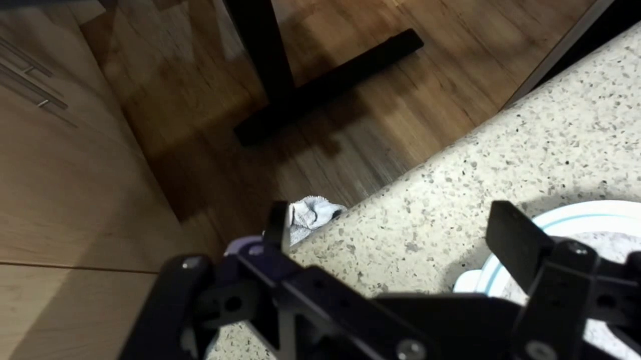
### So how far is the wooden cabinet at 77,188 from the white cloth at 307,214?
51.5 cm

